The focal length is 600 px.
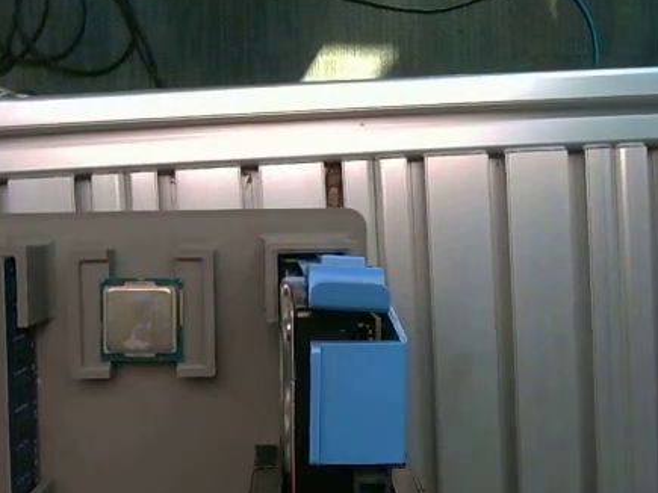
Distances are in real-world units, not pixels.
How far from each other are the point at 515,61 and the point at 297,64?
0.418m

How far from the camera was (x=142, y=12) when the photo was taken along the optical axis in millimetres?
1100

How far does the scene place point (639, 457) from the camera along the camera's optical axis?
1.002 feet

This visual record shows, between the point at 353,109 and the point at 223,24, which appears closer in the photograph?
the point at 353,109

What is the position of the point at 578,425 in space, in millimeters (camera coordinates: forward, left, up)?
(303, -124, -89)

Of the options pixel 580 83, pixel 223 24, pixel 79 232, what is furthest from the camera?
pixel 223 24

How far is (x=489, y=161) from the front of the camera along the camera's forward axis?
29.7 cm

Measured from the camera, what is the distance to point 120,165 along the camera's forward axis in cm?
28.1

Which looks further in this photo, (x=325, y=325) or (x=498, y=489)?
(x=498, y=489)

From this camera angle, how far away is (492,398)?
0.981 ft

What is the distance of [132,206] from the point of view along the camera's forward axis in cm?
28.1

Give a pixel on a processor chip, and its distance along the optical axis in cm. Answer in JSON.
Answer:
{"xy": [142, 321], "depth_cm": 26.3}

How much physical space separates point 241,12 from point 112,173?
0.928m

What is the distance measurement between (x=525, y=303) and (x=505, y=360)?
1.18 inches

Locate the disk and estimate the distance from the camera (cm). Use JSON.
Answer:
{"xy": [356, 392], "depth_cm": 11.5}

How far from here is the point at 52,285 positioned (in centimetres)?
26.8

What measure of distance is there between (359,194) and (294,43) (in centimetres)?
91.1

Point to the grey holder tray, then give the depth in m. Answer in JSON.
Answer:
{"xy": [227, 233], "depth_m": 0.278}

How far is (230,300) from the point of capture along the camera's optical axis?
27.7 cm

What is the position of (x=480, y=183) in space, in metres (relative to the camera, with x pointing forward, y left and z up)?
(0.295, -0.074, 0.031)
